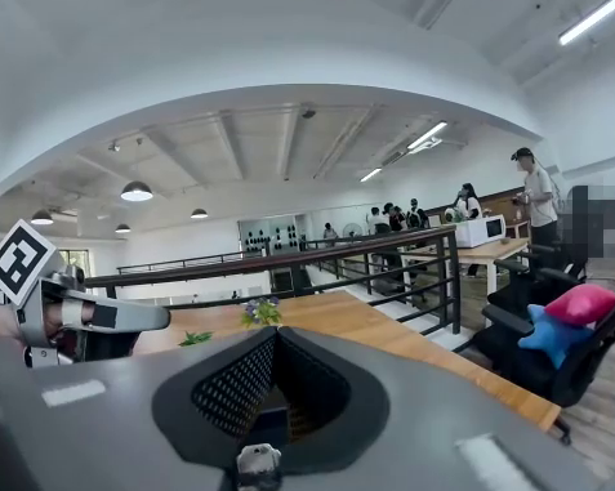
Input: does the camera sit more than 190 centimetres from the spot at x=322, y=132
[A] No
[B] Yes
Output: B
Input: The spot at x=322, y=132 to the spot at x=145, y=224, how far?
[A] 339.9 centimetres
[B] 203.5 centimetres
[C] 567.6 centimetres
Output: C
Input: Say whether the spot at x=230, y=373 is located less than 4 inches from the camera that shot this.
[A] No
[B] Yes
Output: B
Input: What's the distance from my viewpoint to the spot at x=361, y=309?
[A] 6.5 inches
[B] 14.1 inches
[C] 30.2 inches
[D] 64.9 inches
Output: C
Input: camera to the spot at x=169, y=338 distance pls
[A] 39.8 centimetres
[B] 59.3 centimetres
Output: B
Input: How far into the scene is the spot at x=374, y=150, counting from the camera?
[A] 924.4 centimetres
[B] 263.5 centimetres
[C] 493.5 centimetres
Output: C
